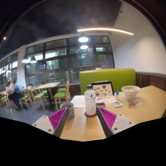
How far does the camera sit from the surface at (46, 44)?
231 cm
If you stretched a string from the surface at (52, 49) straight to the surface at (45, 58), how long would it be?
53 cm
Depth to the surface at (71, 44), please.
241 cm
